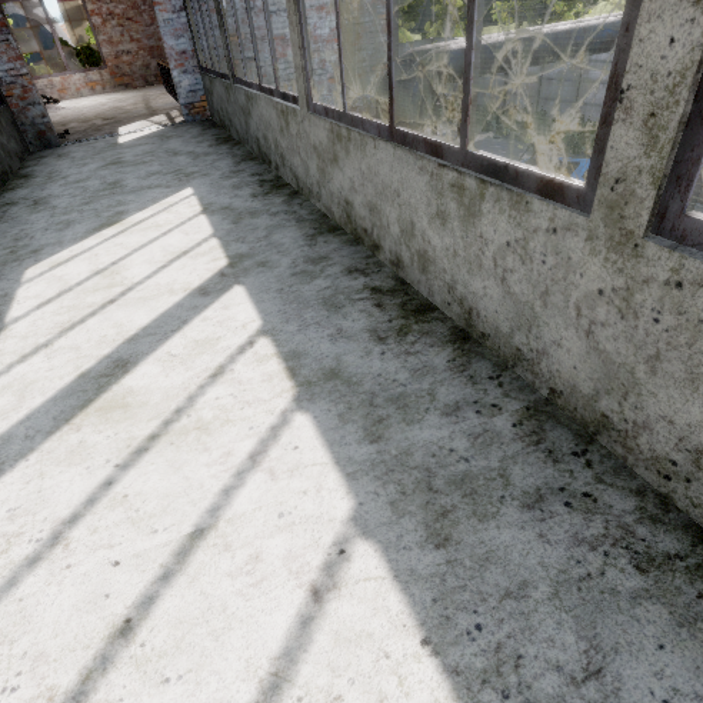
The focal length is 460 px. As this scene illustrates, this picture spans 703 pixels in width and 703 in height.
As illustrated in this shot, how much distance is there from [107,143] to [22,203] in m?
3.39

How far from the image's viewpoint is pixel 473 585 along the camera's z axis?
1.41 meters

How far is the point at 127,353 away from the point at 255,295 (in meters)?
0.89

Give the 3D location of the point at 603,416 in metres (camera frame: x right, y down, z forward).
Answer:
(0.95, 0.25, 1.78)

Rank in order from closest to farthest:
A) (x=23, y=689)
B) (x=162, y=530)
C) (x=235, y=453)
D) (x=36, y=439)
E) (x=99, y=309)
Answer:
(x=23, y=689) → (x=162, y=530) → (x=235, y=453) → (x=36, y=439) → (x=99, y=309)

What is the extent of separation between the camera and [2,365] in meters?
2.64

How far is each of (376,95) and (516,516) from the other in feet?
35.7

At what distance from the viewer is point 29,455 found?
6.60 feet

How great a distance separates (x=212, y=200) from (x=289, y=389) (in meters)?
3.39

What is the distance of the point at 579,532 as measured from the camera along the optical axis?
5.02ft

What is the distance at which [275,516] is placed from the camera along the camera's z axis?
1657mm

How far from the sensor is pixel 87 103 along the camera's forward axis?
1433 centimetres

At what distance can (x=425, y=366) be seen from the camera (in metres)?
2.30

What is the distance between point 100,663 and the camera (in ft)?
4.22

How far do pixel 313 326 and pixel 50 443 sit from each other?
1463mm

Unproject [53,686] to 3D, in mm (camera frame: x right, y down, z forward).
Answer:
(-865, 972, 1243)

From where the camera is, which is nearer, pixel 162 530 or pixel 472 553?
pixel 472 553

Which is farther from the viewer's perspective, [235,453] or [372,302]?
[372,302]

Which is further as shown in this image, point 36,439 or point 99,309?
point 99,309

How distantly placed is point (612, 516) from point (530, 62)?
10.2 metres

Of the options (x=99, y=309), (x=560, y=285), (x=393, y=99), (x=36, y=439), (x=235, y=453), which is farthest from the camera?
(x=99, y=309)

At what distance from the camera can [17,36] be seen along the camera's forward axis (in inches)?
1094

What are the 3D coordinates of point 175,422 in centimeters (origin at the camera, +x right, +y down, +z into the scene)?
(-84, 34, 211)
